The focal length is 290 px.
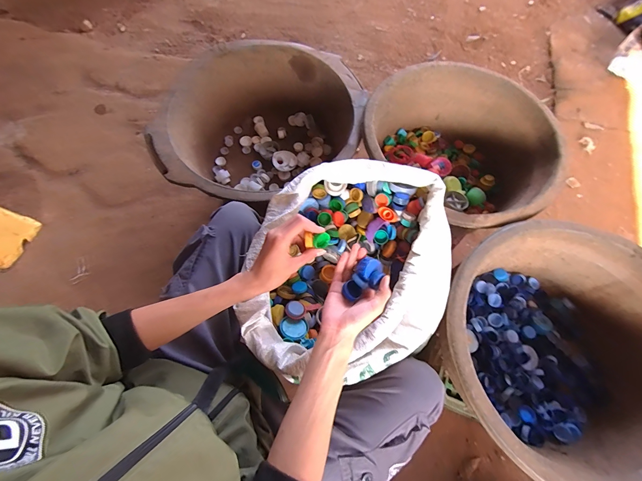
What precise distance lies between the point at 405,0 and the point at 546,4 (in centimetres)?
86.3

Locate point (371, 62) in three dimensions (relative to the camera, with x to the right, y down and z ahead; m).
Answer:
(0.276, -0.971, 1.591)

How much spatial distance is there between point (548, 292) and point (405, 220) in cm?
54.9

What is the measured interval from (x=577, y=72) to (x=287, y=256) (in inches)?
74.39

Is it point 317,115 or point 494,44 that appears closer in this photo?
point 317,115

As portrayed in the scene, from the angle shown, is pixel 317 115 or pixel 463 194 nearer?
pixel 463 194

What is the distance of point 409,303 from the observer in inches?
20.45

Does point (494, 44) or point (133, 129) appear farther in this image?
point (494, 44)

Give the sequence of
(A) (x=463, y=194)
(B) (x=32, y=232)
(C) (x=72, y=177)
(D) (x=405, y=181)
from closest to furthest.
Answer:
(D) (x=405, y=181) < (A) (x=463, y=194) < (B) (x=32, y=232) < (C) (x=72, y=177)

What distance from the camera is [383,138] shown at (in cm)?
97.3

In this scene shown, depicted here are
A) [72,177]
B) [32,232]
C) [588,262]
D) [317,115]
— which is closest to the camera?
[588,262]

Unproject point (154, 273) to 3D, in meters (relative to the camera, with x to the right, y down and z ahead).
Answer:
(-0.633, 0.125, 1.112)

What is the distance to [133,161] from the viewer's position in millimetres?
1328

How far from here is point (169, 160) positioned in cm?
72.4

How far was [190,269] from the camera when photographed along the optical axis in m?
0.546

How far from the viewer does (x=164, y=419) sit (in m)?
0.281

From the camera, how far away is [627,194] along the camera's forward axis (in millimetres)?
1193

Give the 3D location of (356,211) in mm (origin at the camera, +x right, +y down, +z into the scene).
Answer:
(77, -64, 629)

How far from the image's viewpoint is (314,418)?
1.263 ft

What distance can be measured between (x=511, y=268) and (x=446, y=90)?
1.848 feet

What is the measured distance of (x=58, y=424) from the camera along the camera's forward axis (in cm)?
26.1

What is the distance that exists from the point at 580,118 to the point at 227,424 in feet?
6.071

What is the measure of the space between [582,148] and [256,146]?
143.6 cm
